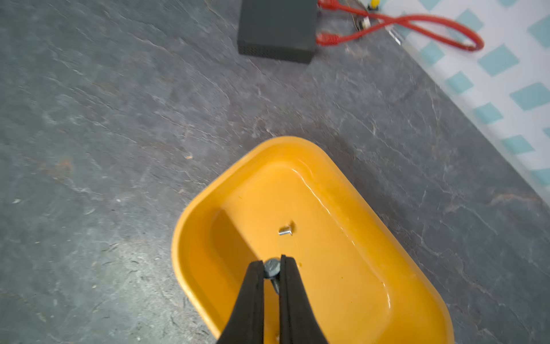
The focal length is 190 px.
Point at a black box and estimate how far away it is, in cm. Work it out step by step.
Position in the image: (278, 24)
Opposite edges: (238, 28), (315, 31)
Size in the image = √((315 - 238)² + (31 - 28)²) = 77 px
Real size ≈ 9.9 cm
Depth = focal length · real size / size in the image = 190 · 9.9 / 77 = 24.4 cm
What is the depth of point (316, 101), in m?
0.27
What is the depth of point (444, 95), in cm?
28.5
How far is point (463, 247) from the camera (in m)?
0.25
